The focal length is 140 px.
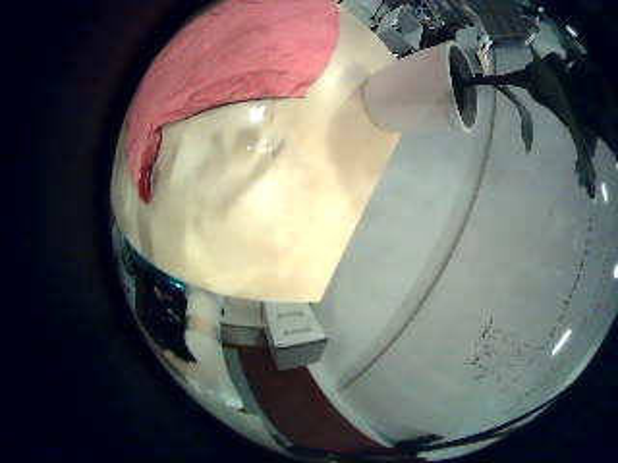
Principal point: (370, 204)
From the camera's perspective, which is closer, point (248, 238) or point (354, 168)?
point (248, 238)

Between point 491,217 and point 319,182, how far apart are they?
2.265 feet

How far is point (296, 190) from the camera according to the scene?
27.2cm

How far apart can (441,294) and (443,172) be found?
622 millimetres

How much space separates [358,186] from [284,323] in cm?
113.6

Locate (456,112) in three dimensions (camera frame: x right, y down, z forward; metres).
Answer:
(0.136, -0.144, 0.183)

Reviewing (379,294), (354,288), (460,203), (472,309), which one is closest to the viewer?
(472,309)

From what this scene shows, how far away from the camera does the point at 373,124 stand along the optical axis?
1.109 ft

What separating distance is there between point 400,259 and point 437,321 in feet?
1.214

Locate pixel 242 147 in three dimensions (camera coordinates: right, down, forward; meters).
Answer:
(-0.220, -0.097, 0.186)

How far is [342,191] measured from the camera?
343mm

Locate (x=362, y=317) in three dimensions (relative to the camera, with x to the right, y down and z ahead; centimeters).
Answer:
(-5.5, 72.6, 77.6)

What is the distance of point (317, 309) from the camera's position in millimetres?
1062

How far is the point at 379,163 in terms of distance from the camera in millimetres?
387

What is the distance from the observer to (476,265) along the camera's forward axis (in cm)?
50.7

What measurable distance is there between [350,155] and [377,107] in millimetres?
124

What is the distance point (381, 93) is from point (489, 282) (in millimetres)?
749

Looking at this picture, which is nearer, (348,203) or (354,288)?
(348,203)

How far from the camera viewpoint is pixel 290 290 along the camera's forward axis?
12.57 inches

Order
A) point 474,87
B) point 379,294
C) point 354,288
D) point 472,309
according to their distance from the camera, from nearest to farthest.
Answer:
point 474,87
point 472,309
point 379,294
point 354,288

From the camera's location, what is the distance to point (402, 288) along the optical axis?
692 millimetres

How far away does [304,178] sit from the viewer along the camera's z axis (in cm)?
27.6

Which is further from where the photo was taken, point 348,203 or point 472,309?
point 472,309
